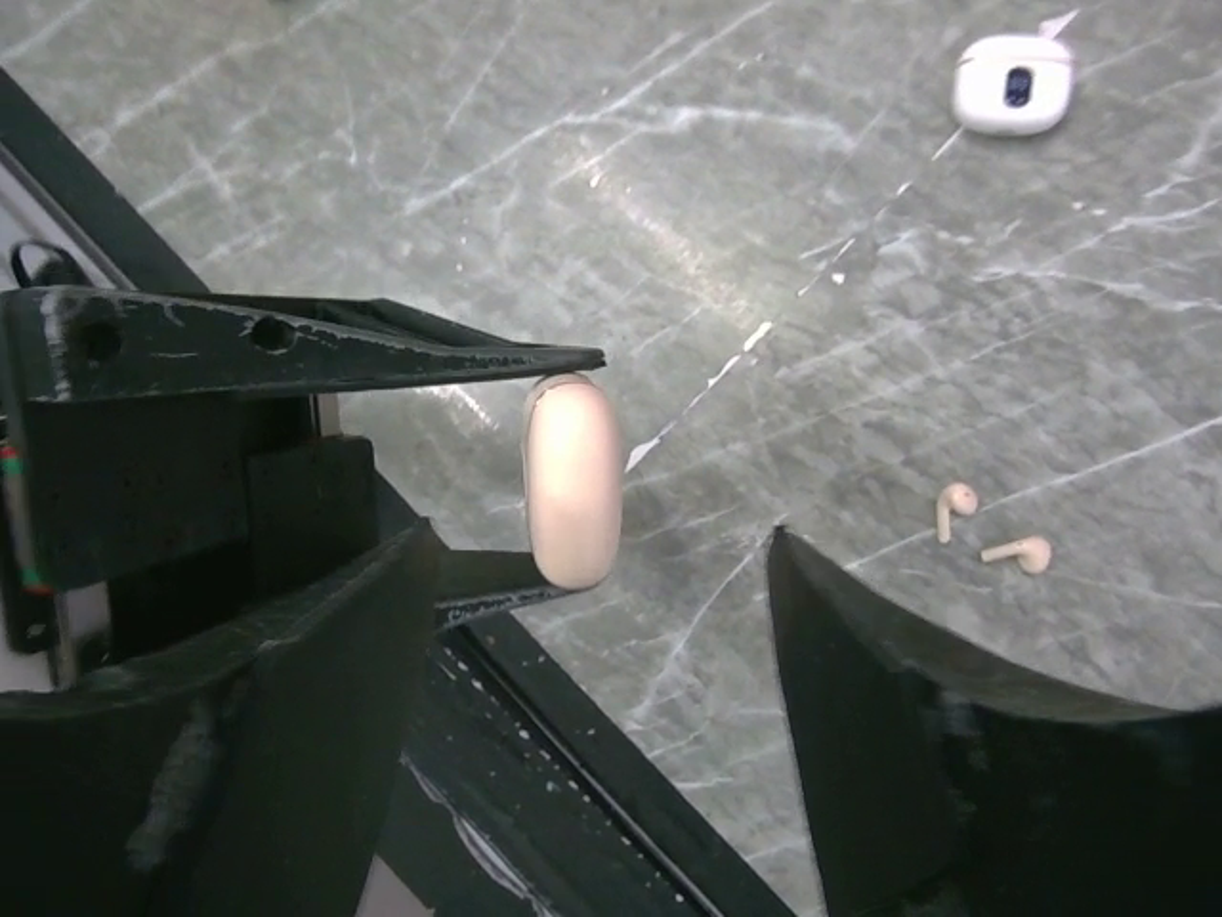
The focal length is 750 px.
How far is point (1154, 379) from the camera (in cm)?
36.8
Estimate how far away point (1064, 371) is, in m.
0.375
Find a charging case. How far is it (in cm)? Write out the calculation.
Position in the image: (1012, 77)
Opposite edges: (955, 85), (1072, 85)
Span in pixels = 1072 - 955 = 117 px
True span ≈ 5.3 cm
Distance from the camera = focal length × true span / span in pixels = 750 × 5.3 / 117 = 34.0 cm
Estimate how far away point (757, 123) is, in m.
0.399
